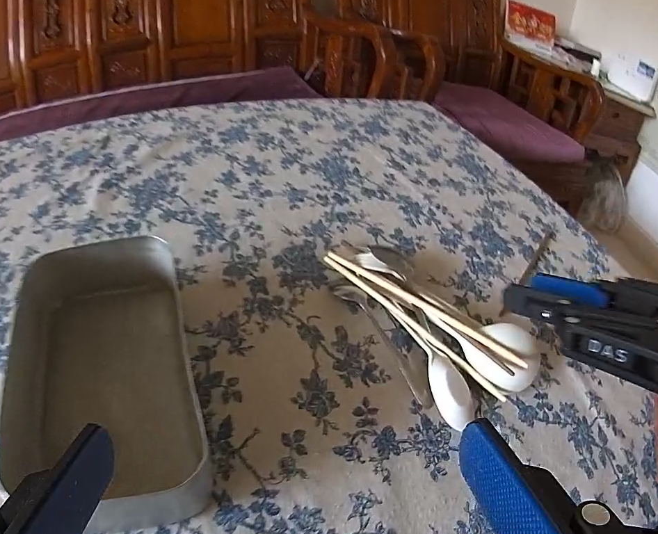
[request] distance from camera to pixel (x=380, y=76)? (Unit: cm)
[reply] 86 centimetres
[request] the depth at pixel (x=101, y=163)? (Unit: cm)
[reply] 51 centimetres
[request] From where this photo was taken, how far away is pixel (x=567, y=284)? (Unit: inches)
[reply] 10 inches
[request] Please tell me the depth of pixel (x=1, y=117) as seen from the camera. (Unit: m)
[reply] 0.94 metres
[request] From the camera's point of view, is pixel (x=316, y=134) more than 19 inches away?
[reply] yes
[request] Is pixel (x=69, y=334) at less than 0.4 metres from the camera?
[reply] yes
